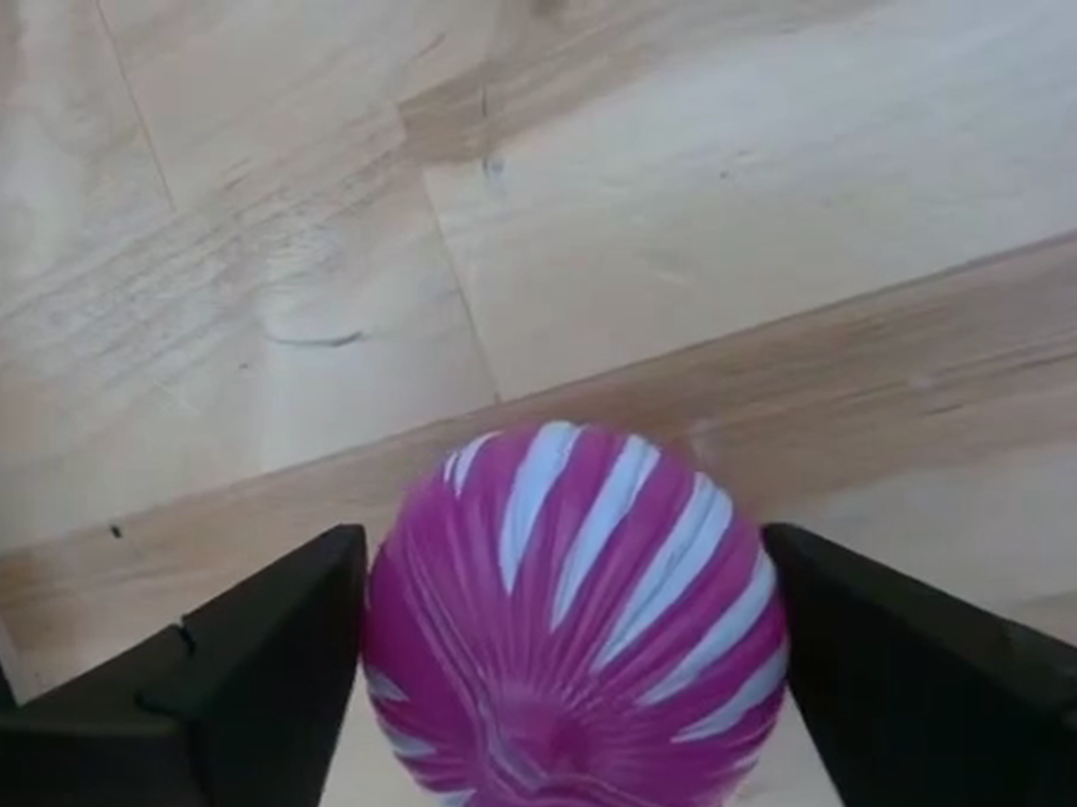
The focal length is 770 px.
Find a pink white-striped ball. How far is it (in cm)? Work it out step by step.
Pixel: (575, 640)
Opposite edges: (364, 635), (785, 635)
Size in the image = 785 − 364 = 421 px
Physical size ≈ 4.8 cm
Depth = focal length × physical size / size in the image = 770 × 4.8 / 421 = 8.8 cm
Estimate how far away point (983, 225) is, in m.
0.094
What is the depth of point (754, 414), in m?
0.108
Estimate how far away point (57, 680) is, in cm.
15.7
